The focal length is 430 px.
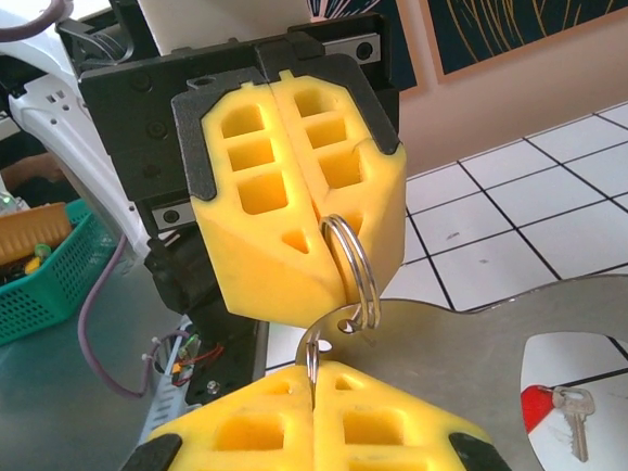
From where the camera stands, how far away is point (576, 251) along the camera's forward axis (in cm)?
42.3

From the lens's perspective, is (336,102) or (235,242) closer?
(235,242)

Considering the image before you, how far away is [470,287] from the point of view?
0.436 metres

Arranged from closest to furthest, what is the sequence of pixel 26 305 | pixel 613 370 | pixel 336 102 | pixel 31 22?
pixel 336 102 < pixel 31 22 < pixel 613 370 < pixel 26 305

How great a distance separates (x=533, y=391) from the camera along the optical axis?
32.3 cm

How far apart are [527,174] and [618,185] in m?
0.104

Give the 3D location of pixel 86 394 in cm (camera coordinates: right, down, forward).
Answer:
(-27.8, 19.4, 51.5)

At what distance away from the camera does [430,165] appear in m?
0.700

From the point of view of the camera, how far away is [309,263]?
0.284ft

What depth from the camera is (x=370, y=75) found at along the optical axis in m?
0.155

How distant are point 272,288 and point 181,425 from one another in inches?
1.36

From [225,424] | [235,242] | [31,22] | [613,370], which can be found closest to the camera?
[225,424]

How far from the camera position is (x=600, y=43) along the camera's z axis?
0.646 m

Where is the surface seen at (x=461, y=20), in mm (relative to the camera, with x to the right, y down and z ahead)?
(218, -318, 629)

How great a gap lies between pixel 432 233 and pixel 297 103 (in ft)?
1.466

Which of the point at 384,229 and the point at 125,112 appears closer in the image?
the point at 384,229

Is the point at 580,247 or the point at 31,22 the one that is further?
the point at 580,247

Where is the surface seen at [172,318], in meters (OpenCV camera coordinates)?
(-0.195, 0.114, 0.586)

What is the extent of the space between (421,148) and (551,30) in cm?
25.0

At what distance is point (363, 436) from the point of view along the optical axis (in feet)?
0.238

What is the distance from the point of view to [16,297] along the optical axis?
630 millimetres

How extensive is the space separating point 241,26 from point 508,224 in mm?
438

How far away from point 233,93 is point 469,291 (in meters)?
0.376
